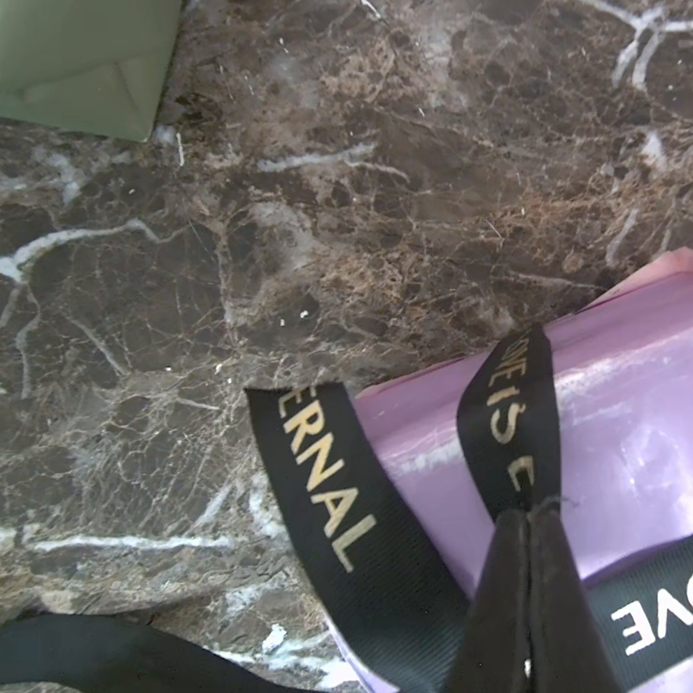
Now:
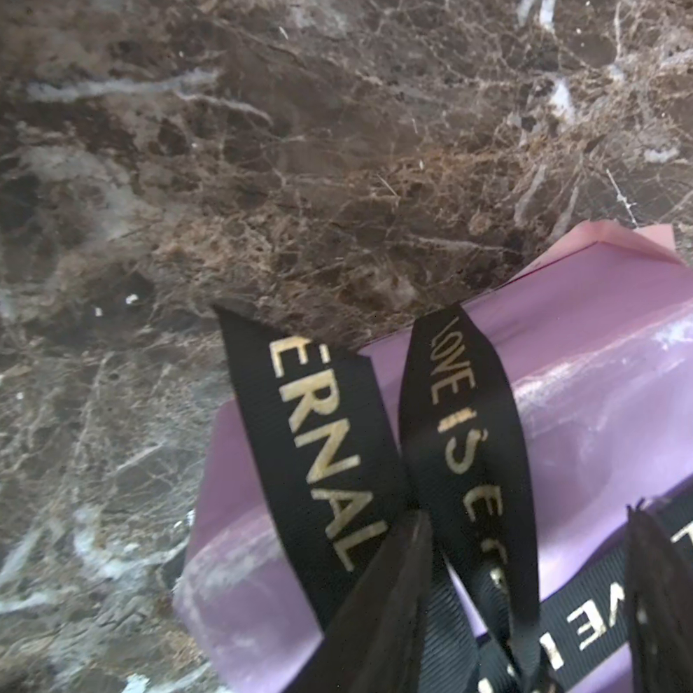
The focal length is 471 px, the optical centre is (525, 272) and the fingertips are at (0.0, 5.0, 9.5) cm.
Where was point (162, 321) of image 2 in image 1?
[322, 333]
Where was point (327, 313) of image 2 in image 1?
[440, 336]
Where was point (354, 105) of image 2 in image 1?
[470, 164]
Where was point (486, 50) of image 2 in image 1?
[582, 111]
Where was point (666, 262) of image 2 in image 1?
out of view
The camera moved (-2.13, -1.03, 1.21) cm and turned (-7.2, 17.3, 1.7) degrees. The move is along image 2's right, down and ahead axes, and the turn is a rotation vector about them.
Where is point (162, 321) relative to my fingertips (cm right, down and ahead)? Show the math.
Match in image 1: (322, 333)
Lens distortion: small
With the camera's turn undone = (322, 333) rotated by (7.2, -17.3, -1.7) degrees = (126, 289)
Disparity in x = 126 - 162 = -36 px
Pixels from centre = 126 - 525 = -399 px
Depth = (focal length * move right - pixels from centre * move ahead) / disparity = (471 * (-2.13) - (-399) * 1.21) / (-36) = (-1003.23 - (-482.79)) / (-36) = -520.44 / (-36) = 14.5 cm
Right of the camera = (x - centre x) * depth / focal length = (162 - 525) * 14.5 / 471 = -11.2 cm
Down from the camera = (y - centre y) * depth / focal length = (321 - 272) * 14.5 / 471 = 1.5 cm
From the fingertips = (right, down, depth) - fingertips = (-11.2, 1.5, 14.5) - (0.0, 5.0, 9.5) = (-11.2, -3.5, 5.0) cm
Between the fingers? no
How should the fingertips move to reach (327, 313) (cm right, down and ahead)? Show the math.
Match in image 1: (440, 336)
Lens distortion: small
With the camera's turn undone = (440, 336) rotated by (7.2, -17.3, -1.7) degrees = (282, 285)
Disparity in x = 282 - 327 = -45 px
Pixels from centre = 282 - 525 = -243 px
Depth = (focal length * move right - pixels from centre * move ahead) / disparity = (471 * (-2.13) - (-243) * 1.21) / (-45) = (-1003.23 - (-294.03)) / (-45) = -709.2 / (-45) = 15.8 cm
Right of the camera = (x - centre x) * depth / focal length = (327 - 525) * 15.8 / 471 = -6.6 cm
Down from the camera = (y - centre y) * depth / focal length = (313 - 272) * 15.8 / 471 = 1.4 cm
From the fingertips = (right, down, depth) - fingertips = (-6.6, 1.4, 15.8) - (0.0, 5.0, 9.5) = (-6.6, -3.6, 6.3) cm
Between the fingers? no
